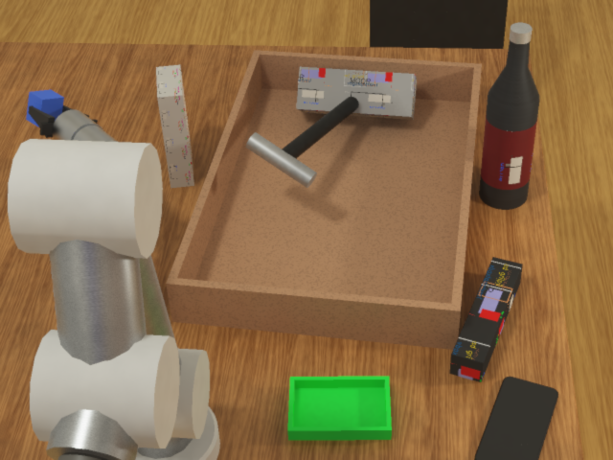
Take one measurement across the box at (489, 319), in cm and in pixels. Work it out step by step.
Physical size ≈ 4.9 cm
Endpoints: (469, 312), (503, 325)
Apparent size = √((503 − 469)² + (325 − 312)²) = 36 px
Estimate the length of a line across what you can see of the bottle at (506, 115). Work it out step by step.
Physical size ≈ 7.4 cm
Endpoints: (485, 113), (536, 118)
Apparent size = √((536 − 485)² + (118 − 113)²) = 51 px
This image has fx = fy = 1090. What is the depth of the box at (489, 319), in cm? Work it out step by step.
Distance = focal length × physical size / apparent size = 1090 × 4.9 / 36 = 148.4 cm
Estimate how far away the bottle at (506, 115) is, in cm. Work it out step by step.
Distance = focal length × physical size / apparent size = 1090 × 7.4 / 51 = 158.2 cm
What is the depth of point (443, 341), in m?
1.478
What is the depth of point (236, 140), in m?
1.796
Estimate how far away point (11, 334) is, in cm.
153.5
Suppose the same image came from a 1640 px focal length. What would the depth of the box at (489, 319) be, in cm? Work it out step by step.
Distance = focal length × physical size / apparent size = 1640 × 4.9 / 36 = 223.2 cm
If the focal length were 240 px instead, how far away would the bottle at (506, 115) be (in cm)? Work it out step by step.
Distance = focal length × physical size / apparent size = 240 × 7.4 / 51 = 34.8 cm
